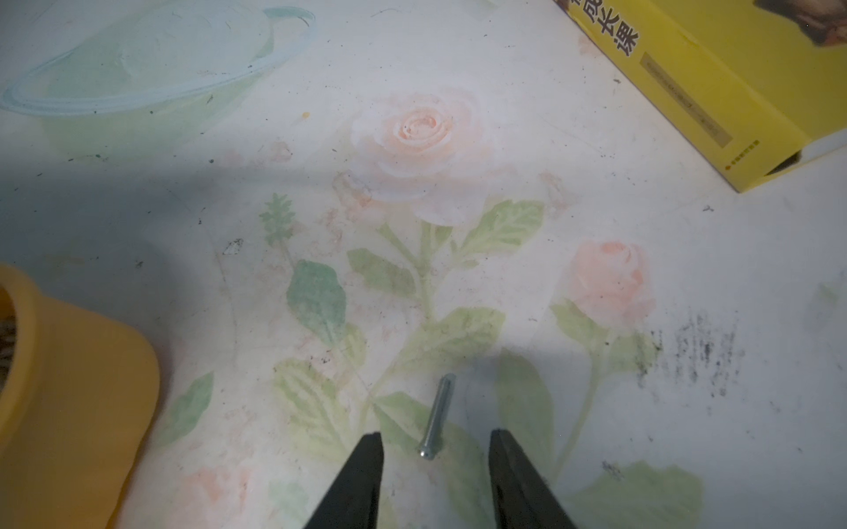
Input: Shift the hand to face the screw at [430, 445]: how much over and up or down?
Output: 0.0 cm right / 4.1 cm down.
Input: How far is the yellow book from the end effector fingertips?
Output: 23.9 cm.
Input: How far forward must the end effector still travel before its fingertips draw even with the screw?
Output: 2.9 cm.
